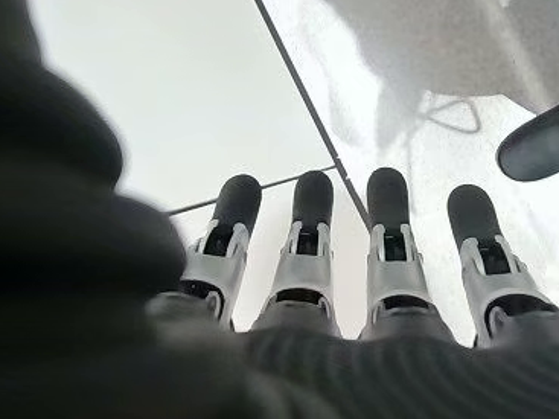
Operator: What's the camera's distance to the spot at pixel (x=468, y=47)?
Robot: 0.511m
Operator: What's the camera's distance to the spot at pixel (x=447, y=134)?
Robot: 0.534m
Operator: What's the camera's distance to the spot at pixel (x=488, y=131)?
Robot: 0.517m
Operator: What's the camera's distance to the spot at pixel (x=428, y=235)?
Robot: 0.558m
